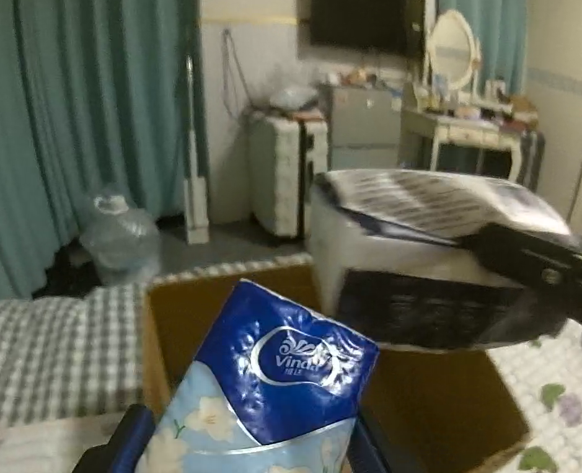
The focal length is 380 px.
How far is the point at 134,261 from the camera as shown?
4.533ft

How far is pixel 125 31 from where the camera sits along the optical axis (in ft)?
5.212

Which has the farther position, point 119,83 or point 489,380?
point 119,83

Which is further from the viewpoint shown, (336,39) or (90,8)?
(336,39)

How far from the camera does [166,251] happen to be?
187.6 cm

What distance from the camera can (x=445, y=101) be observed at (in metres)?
2.000

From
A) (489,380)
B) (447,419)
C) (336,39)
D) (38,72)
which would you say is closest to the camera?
(489,380)

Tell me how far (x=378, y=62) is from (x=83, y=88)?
1594 mm

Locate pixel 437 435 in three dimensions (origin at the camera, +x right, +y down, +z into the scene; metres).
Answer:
(0.118, 0.145, 0.248)

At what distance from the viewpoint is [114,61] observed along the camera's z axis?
166.5cm

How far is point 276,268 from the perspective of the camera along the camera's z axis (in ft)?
0.902

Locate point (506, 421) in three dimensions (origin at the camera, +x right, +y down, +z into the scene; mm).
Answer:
(140, 107, 192)

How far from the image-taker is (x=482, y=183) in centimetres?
14.6

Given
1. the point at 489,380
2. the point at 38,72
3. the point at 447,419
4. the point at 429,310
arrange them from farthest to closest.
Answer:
the point at 38,72 → the point at 447,419 → the point at 489,380 → the point at 429,310

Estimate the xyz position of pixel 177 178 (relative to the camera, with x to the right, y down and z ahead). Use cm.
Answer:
(-60.8, -33.4, 201.8)

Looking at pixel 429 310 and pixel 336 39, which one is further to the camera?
pixel 336 39

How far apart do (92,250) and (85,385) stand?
46.89 inches

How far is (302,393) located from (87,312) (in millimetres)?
363

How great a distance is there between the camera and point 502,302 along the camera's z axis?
0.136 m

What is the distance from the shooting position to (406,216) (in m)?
0.131

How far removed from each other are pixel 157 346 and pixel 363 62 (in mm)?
2128

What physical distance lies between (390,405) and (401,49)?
219.4 cm

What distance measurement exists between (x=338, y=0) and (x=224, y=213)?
138.7cm
